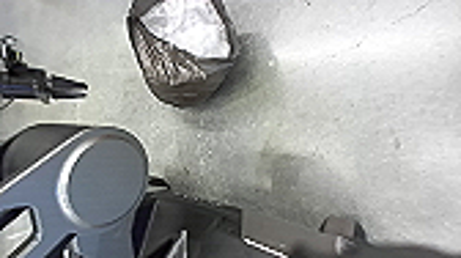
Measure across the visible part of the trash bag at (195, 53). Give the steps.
True size ≈ 25.5 cm
Endpoints: (135, 53), (237, 53)
Size in pixels = 237 - 135 = 102 px
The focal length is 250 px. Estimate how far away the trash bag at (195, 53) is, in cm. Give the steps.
Depth = focal length * true size / size in pixels = 250 * 25.5 / 102 = 62.5 cm
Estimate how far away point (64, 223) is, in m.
0.278
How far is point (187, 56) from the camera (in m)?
0.585
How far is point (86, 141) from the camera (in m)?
0.299
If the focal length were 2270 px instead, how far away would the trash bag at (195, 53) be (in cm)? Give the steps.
Depth = focal length * true size / size in pixels = 2270 * 25.5 / 102 = 567.5 cm
